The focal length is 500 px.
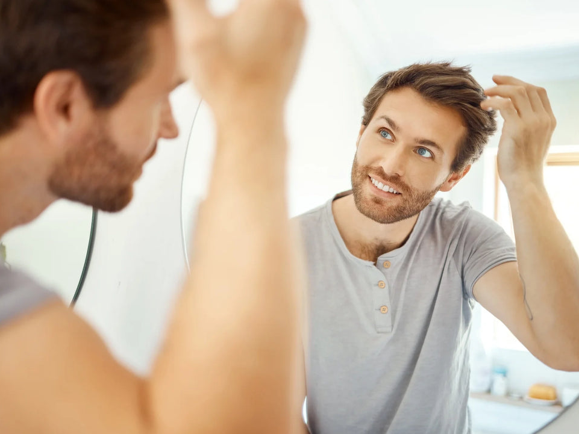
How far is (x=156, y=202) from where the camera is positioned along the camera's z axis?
25.5 inches

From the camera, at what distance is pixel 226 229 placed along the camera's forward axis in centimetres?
30

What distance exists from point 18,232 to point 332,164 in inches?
15.7

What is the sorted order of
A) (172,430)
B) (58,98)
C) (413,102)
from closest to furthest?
1. (172,430)
2. (58,98)
3. (413,102)

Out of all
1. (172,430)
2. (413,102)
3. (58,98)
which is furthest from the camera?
(413,102)

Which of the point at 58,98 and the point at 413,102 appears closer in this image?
the point at 58,98

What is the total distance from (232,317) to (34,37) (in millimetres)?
280

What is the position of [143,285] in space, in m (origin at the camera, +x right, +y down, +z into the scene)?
(-0.19, 0.09, 0.66)

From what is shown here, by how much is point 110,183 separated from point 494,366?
0.40 meters

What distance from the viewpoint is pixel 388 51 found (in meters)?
0.51

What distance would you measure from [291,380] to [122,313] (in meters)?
0.41

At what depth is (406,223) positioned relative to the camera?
49 cm

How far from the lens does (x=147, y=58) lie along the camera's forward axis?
16.0 inches

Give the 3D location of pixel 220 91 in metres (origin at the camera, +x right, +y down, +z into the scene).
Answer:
(-0.04, -0.08, 0.31)

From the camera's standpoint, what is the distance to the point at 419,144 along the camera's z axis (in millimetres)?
468

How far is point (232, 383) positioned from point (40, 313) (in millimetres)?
121

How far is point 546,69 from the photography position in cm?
48

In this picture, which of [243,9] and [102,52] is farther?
[102,52]

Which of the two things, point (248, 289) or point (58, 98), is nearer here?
point (248, 289)

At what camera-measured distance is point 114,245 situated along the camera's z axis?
0.66m

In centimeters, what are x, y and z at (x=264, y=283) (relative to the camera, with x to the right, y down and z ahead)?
(-1, 4, 29)

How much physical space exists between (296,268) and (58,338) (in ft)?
0.47

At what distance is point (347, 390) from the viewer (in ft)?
1.69
